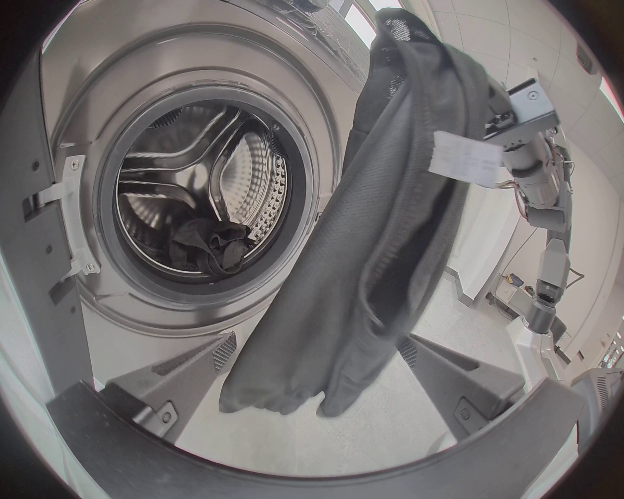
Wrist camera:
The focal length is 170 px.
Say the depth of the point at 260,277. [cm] about 31.7 cm
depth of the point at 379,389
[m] about 0.413 m
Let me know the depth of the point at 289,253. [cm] about 33.6 cm
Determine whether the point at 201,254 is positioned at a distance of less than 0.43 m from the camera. yep
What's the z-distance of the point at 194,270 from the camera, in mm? about 286 mm
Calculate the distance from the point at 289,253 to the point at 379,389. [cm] about 51.0 cm
